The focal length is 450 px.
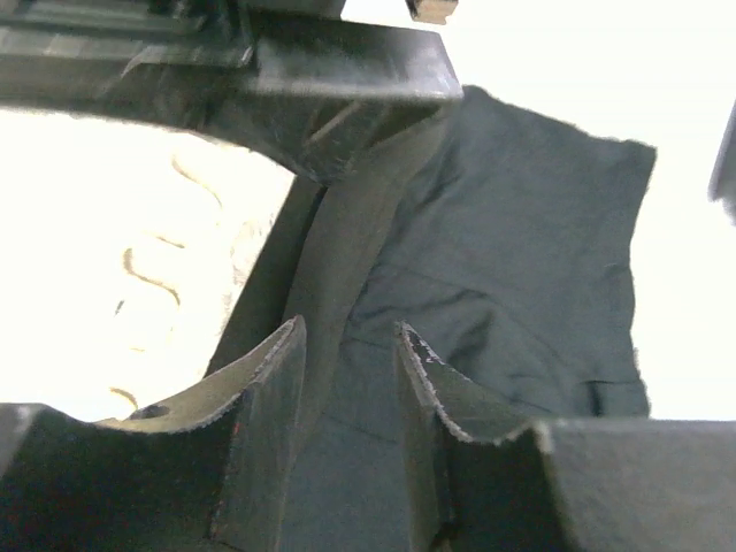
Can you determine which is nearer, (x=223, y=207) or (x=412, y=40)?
(x=412, y=40)

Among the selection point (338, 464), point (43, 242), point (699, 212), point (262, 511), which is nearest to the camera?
point (262, 511)

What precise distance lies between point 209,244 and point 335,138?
3.88 inches

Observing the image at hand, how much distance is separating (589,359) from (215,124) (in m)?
0.247

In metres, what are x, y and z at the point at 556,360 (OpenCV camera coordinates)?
(0.106, 0.046, 0.251)

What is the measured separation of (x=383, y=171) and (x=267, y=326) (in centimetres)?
9.7

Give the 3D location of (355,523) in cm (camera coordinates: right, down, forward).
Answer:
(-0.5, 12.0, 21.8)

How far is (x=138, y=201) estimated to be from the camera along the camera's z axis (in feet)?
0.649

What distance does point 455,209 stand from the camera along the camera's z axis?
0.244 metres

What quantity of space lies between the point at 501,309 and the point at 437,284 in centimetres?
4.0

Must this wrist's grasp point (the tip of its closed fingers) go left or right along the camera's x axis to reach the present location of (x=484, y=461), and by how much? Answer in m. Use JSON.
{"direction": "right", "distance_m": 0.018}

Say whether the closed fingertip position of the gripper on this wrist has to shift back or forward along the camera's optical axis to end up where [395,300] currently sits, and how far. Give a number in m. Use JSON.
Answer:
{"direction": "forward", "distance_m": 0.081}

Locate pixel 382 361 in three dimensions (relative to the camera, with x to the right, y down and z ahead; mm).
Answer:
(8, 41, 226)

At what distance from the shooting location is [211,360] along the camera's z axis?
0.205 metres

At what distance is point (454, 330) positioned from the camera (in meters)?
0.240

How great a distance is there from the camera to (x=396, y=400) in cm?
22.8

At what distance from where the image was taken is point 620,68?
29.9cm

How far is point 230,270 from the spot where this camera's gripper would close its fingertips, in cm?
8.6

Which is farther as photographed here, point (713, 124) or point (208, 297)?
point (713, 124)

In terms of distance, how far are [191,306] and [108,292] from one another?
0.112ft

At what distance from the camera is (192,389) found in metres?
0.089

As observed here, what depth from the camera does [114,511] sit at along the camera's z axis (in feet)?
0.154

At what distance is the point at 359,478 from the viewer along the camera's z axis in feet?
0.720

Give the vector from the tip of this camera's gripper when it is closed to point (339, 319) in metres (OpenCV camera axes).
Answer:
(-0.007, 0.002, 0.070)

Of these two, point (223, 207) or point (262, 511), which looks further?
point (223, 207)

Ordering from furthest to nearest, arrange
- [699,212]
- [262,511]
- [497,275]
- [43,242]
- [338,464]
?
1. [699,212]
2. [497,275]
3. [338,464]
4. [43,242]
5. [262,511]

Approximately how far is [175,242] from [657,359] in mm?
305
